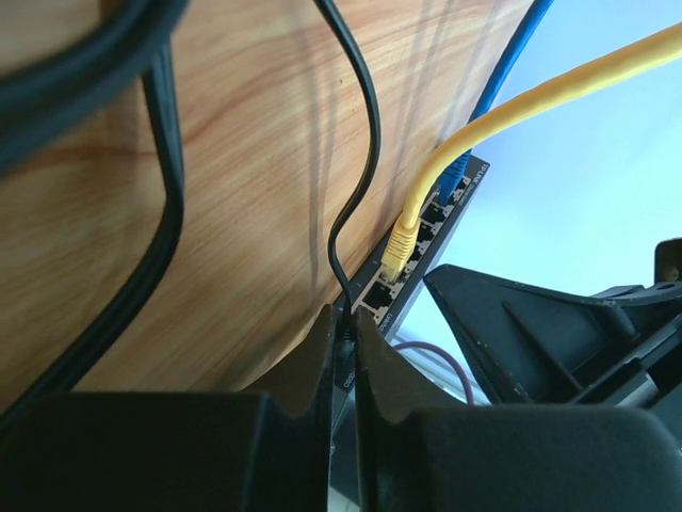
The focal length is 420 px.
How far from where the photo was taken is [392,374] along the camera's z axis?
86 mm

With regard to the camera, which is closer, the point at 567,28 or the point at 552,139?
the point at 567,28

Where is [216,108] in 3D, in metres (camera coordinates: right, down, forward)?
(-0.015, -0.018, 0.048)

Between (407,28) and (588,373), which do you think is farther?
(588,373)

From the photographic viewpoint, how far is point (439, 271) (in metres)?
0.196

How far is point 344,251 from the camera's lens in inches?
5.66

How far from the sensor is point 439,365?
2.110 ft

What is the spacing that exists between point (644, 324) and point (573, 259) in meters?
0.333

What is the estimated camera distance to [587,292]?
0.507 meters

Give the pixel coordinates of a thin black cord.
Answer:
[374, 129]

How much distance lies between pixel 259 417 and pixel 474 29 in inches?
6.05

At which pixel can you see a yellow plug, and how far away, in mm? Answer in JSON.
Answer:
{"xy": [399, 248], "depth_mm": 162}

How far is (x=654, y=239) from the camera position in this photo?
433mm

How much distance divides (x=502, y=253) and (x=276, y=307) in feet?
1.553

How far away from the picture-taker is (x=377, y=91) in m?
0.092

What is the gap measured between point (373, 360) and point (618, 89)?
1.314 ft

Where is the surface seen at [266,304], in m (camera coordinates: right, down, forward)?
(-0.020, 0.011, 0.101)

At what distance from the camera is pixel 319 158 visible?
82 millimetres

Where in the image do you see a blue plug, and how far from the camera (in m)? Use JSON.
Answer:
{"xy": [456, 174], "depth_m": 0.196}

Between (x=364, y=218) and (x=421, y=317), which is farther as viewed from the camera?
(x=421, y=317)
